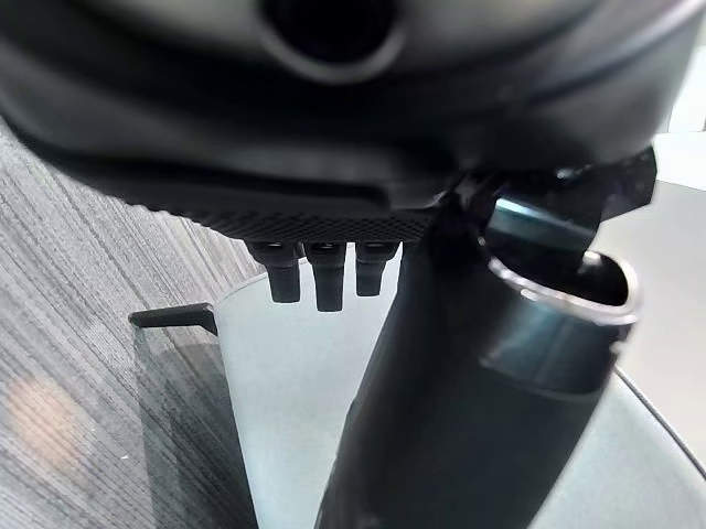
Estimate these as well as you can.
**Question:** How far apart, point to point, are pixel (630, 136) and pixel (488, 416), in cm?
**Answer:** 5.3 cm

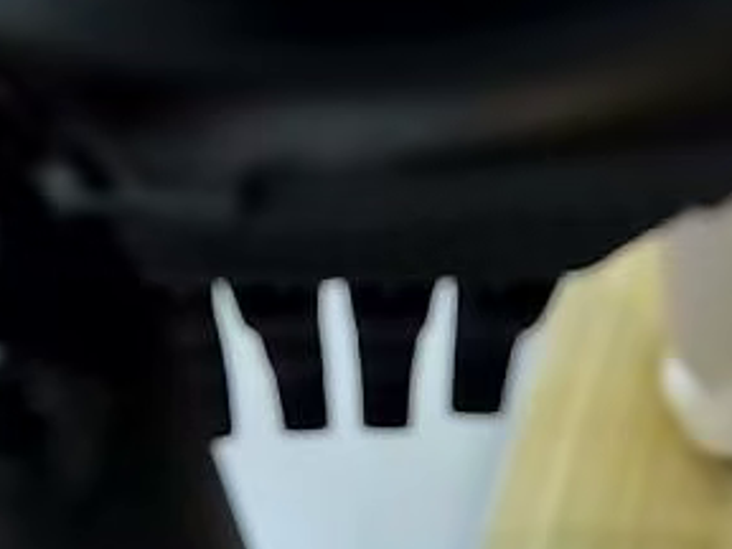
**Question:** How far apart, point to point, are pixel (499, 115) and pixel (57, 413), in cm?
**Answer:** 4.1 cm

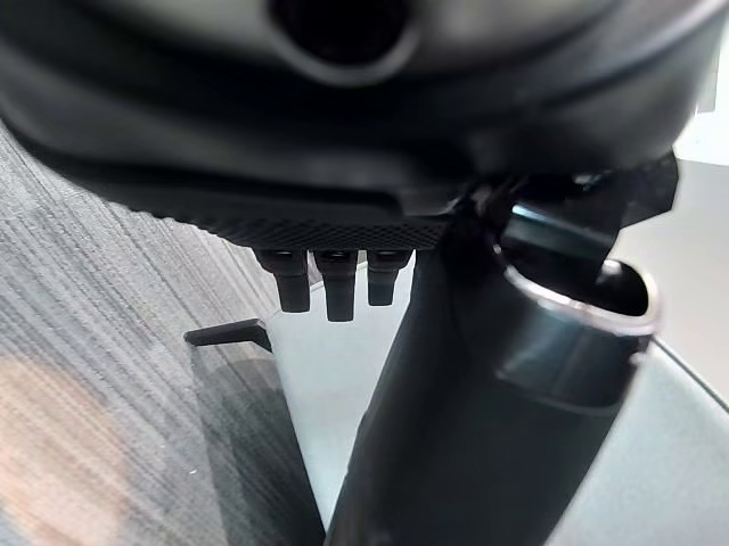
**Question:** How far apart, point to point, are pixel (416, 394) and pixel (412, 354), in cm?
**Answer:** 0.7 cm

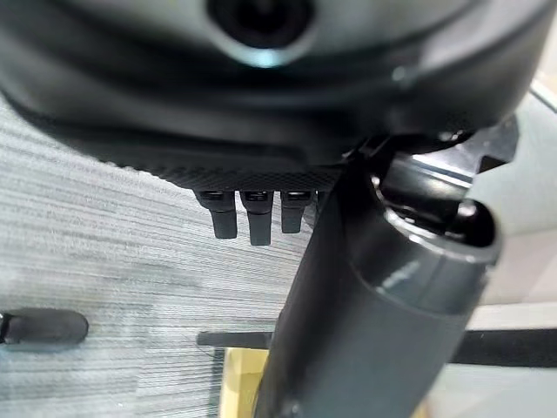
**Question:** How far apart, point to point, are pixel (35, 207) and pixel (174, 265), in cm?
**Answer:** 26.9 cm

